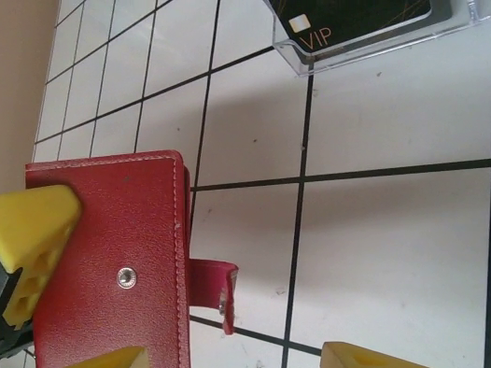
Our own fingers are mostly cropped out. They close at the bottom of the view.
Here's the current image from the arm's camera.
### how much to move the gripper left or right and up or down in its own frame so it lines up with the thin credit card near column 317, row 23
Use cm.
5.0 centimetres to the right / 8.3 centimetres up

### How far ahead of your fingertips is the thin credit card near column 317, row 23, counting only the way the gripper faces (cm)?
approximately 17.2 centimetres

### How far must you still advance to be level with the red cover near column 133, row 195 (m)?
approximately 0.073 metres

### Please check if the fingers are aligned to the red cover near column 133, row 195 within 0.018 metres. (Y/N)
N

